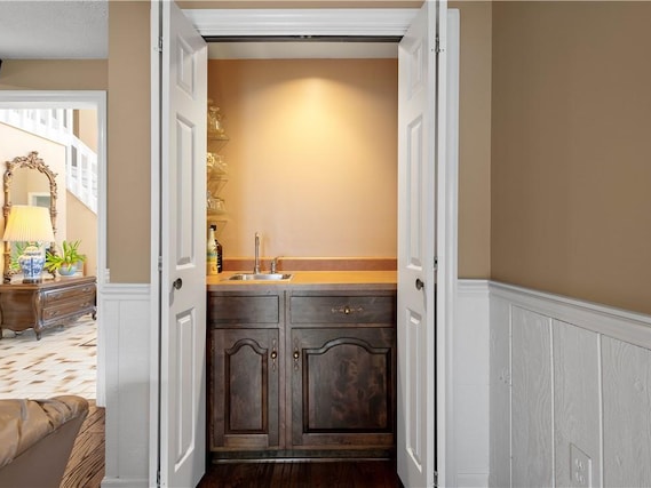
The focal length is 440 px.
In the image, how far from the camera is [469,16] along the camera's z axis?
1965 millimetres

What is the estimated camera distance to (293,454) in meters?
2.27

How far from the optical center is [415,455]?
73.4 inches

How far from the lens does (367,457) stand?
2306 mm

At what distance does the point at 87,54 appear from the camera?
10.1 feet

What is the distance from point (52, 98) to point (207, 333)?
7.43 ft

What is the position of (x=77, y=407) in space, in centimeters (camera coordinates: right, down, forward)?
(-48, 32, 85)

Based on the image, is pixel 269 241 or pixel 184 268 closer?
pixel 184 268

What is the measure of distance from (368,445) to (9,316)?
4529mm

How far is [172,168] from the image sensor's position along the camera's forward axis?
1696 mm

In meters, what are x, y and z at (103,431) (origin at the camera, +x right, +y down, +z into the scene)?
(-1.37, 1.16, 2.69)

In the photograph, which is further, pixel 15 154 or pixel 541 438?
pixel 15 154

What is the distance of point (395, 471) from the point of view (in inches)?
86.3

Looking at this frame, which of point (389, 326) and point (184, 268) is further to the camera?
point (389, 326)

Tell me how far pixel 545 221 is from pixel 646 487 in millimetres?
801

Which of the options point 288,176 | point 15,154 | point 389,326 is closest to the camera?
point 389,326

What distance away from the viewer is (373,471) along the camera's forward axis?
2.19m

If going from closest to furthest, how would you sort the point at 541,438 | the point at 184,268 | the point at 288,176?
the point at 541,438, the point at 184,268, the point at 288,176

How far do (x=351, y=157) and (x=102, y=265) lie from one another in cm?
183

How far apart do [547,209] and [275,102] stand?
202 cm

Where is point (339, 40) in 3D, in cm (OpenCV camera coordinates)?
(7, -98, 210)

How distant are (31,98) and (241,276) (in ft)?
6.81

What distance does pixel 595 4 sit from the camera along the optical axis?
1.24m
